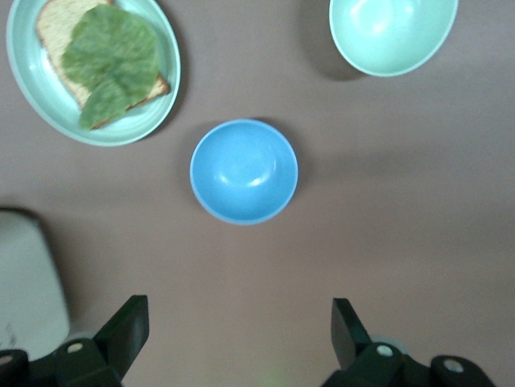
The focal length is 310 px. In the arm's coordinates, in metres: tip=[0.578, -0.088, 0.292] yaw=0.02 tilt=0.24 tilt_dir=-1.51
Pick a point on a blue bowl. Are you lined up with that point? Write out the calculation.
Blue bowl: pixel (243, 171)
Going straight down, the gripper lands at: (249, 174)
Error right in the picture ≈ -0.009 m
Error up in the picture ≈ 0.005 m
Picture right, in the arm's axes = (cos(yaw), sin(yaw)) = (cos(0.02), sin(0.02)) = (1.000, 0.020)
Picture up, in the arm's axes = (-sin(yaw), cos(yaw)) = (-0.020, 1.000)
Move = error right × picture right + error up × picture up = -0.009 × (1.000, 0.020) + 0.005 × (-0.020, 1.000) = (-0.009, 0.005) m
Target = tip + move = (0.578, -0.088) + (-0.009, 0.005) = (0.569, -0.083) m
Distance to move = √((-0.009)² + 0.005²) = 0.010 m
Lined up (within 0.02 m)? 0.010 < 0.02, so yes
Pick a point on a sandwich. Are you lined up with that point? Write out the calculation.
Sandwich: pixel (111, 60)
Going straight down, the gripper lands at: (249, 174)
Error right in the picture ≈ -0.157 m
Error up in the picture ≈ 0.149 m
Picture right, in the arm's axes = (cos(yaw), sin(yaw)) = (cos(0.02), sin(0.02)) = (1.000, 0.020)
Picture up, in the arm's axes = (-sin(yaw), cos(yaw)) = (-0.020, 1.000)
Move = error right × picture right + error up × picture up = -0.157 × (1.000, 0.020) + 0.149 × (-0.020, 1.000) = (-0.160, 0.146) m
Target = tip + move = (0.578, -0.088) + (-0.160, 0.146) = (0.418, 0.058) m
Distance to move = √((-0.160)² + 0.146²) = 0.217 m
Lined up (within 0.02 m)? 0.217 ≥ 0.02, so no
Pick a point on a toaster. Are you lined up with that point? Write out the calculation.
Toaster: pixel (28, 282)
Going straight down, the gripper lands at: (249, 174)
Error right in the picture ≈ -0.308 m
Error up in the picture ≈ -0.130 m
Picture right, in the arm's axes = (cos(yaw), sin(yaw)) = (cos(0.02), sin(0.02)) = (1.000, 0.020)
Picture up, in the arm's axes = (-sin(yaw), cos(yaw)) = (-0.020, 1.000)
Move = error right × picture right + error up × picture up = -0.308 × (1.000, 0.020) + (-0.130) × (-0.020, 1.000) = (-0.305, -0.136) m
Target = tip + move = (0.578, -0.088) + (-0.305, -0.136) = (0.273, -0.224) m
Distance to move = √((-0.305)² + (-0.136)²) = 0.334 m
Lined up (within 0.02 m)? 0.334 ≥ 0.02, so no
